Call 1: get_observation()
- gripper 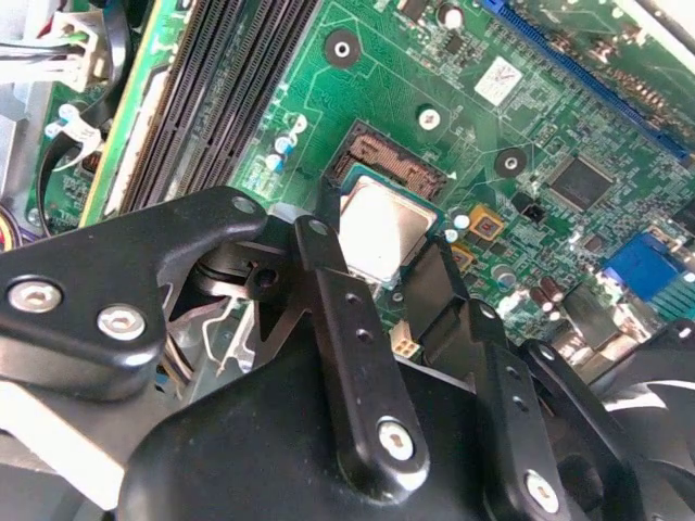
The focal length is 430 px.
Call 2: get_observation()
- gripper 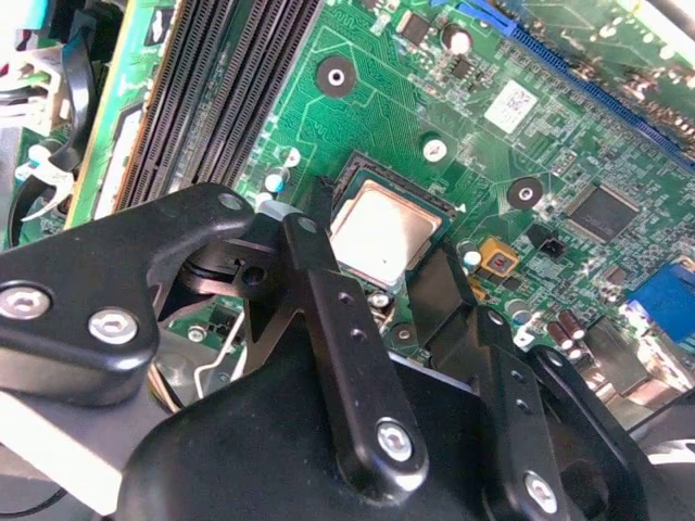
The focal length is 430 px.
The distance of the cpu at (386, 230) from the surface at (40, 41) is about 4.3 inches.
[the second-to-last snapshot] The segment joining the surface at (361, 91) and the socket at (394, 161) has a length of 1.1 inches.
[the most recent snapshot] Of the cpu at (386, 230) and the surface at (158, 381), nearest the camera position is the cpu at (386, 230).
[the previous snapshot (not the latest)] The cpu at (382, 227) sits 6.0 inches from the camera.
